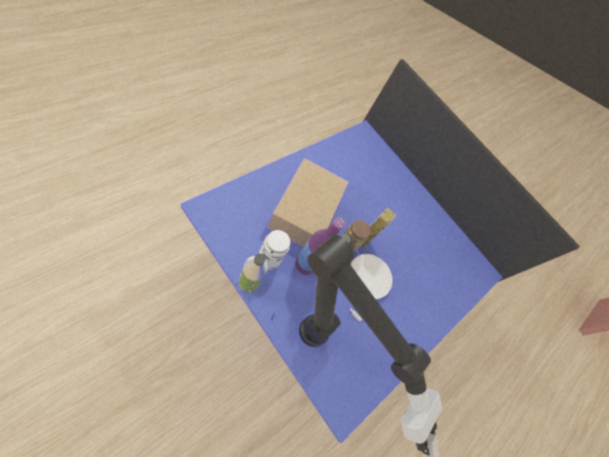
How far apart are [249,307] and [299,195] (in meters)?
0.383

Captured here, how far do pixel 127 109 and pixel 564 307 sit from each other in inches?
115.19

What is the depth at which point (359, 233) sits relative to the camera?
1.120 meters

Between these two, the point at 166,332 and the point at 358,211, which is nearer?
the point at 358,211

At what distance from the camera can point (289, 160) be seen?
1.345 meters

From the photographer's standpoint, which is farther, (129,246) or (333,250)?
(129,246)

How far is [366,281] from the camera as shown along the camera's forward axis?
1.205 m

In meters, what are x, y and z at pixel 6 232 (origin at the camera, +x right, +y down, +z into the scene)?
(-1.311, 0.019, 1.575)

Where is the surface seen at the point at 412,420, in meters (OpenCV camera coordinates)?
(0.267, 0.474, 0.886)

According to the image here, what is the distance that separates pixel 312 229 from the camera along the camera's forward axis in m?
1.122

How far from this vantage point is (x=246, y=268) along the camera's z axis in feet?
3.120

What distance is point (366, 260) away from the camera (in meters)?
1.231

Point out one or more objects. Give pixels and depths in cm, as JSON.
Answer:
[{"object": "bottle", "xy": [252, 273], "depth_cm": 94.6}, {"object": "plate", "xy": [373, 274], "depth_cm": 122.4}, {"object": "jar", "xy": [275, 248], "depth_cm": 100.8}]

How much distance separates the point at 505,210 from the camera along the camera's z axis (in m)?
1.250

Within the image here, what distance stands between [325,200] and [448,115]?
0.532 metres

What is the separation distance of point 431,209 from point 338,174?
405mm

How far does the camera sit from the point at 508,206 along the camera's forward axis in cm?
123.4

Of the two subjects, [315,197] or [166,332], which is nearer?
[315,197]
